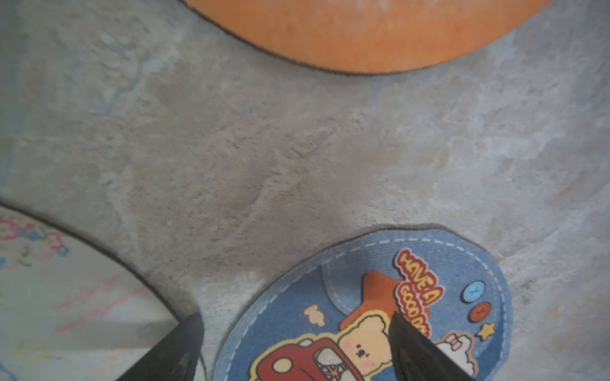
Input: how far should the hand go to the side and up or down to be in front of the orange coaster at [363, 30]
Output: 0.8in to the right and 4.0in up
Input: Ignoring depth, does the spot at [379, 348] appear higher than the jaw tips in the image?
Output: No
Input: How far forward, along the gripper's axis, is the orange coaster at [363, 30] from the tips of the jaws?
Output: Approximately 0.9in
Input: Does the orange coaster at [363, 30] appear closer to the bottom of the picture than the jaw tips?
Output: No
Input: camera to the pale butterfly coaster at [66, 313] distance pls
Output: Approximately 3.2in
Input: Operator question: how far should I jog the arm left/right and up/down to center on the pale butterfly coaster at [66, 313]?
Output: 3.5in to the left and 0.6in up
